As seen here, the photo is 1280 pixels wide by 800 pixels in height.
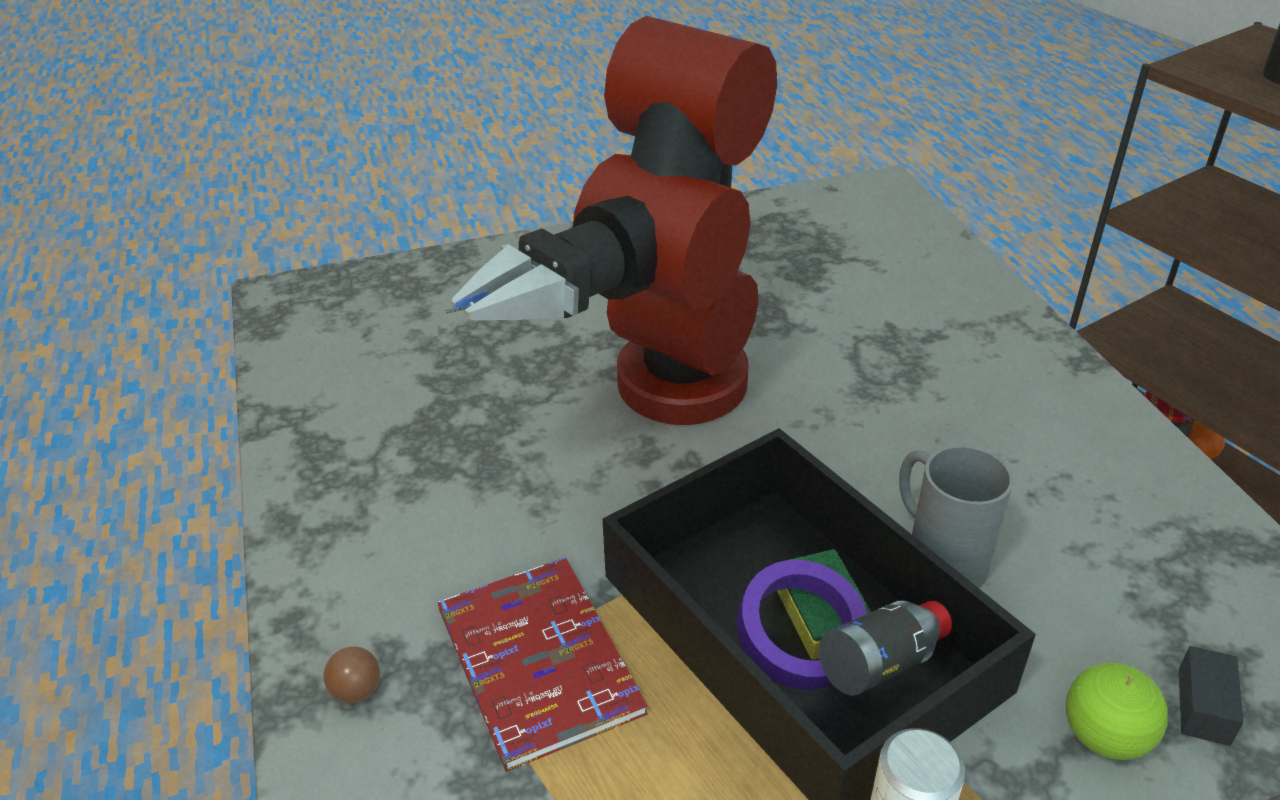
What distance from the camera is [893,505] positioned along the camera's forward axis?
106.8 cm

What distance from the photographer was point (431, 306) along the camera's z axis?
134.1 cm

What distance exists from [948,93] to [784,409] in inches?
106.51

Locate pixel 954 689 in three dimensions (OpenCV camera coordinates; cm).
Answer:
(23.1, 21.2, 81.6)

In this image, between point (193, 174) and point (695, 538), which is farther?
point (193, 174)

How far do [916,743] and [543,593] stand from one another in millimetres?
374

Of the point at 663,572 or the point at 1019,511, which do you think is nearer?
the point at 663,572

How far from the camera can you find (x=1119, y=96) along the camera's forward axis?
3517 mm

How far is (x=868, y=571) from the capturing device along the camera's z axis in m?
0.997

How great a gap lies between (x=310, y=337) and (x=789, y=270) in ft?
1.920

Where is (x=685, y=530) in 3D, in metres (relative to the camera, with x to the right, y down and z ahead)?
(0.042, 0.120, 1.026)

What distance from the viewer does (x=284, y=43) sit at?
13.048 ft

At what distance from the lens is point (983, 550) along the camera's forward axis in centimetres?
95.0

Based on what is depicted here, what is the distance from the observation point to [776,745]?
2.761 ft

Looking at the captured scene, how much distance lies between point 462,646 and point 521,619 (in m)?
0.055

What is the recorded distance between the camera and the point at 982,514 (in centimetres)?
91.9

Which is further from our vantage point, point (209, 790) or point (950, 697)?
point (209, 790)
